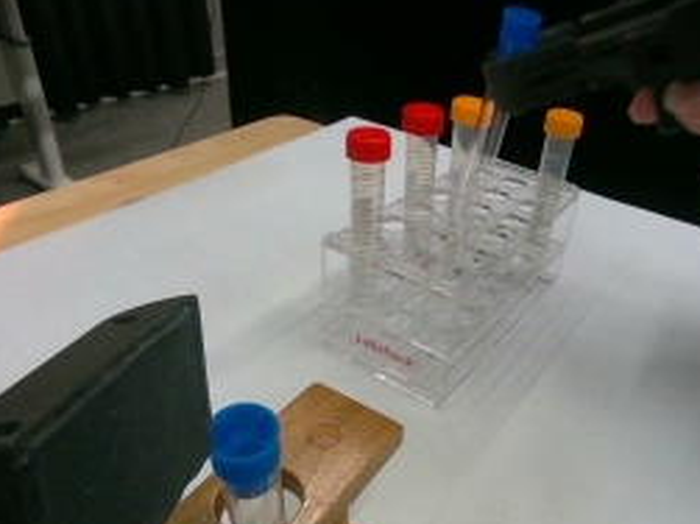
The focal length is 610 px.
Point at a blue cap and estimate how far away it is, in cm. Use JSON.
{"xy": [246, 425], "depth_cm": 13.9}
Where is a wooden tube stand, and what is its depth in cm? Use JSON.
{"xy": [338, 438], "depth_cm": 18.4}
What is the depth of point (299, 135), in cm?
64.9
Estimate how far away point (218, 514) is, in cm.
16.5
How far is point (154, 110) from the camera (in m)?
2.259
